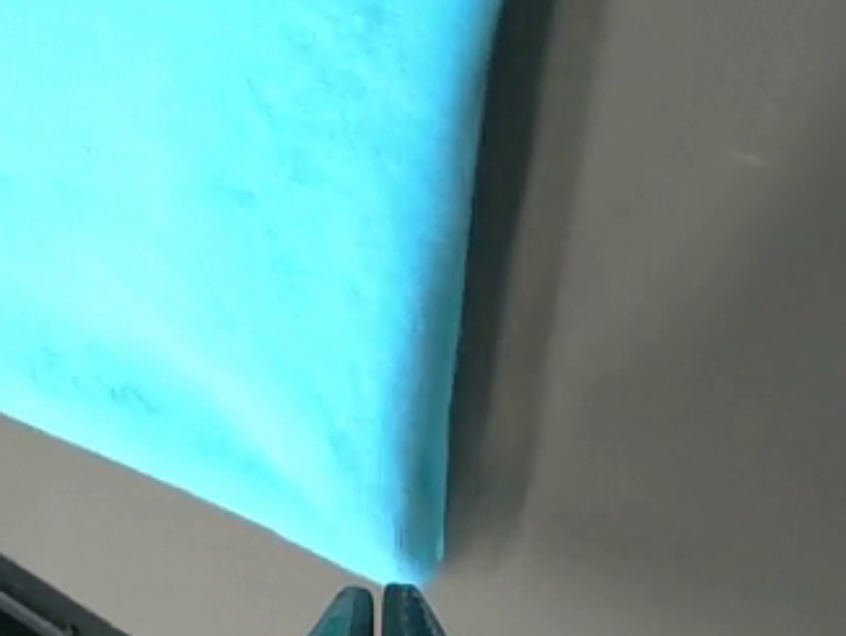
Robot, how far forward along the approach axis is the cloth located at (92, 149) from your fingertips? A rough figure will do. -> Still 6 cm.
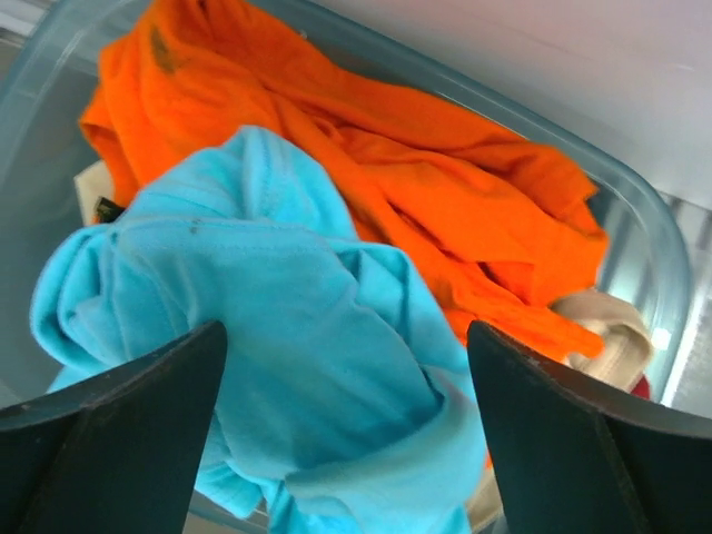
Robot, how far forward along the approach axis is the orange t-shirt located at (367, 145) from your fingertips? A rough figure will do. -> Still 10 cm.
